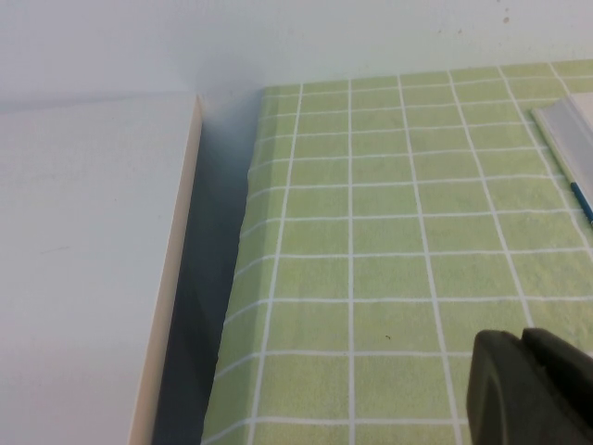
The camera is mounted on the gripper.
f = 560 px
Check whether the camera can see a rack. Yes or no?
No.
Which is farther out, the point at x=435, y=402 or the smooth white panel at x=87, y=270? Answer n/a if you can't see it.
The smooth white panel at x=87, y=270.
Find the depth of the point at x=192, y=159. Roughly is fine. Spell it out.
Five hundred twenty-three millimetres.
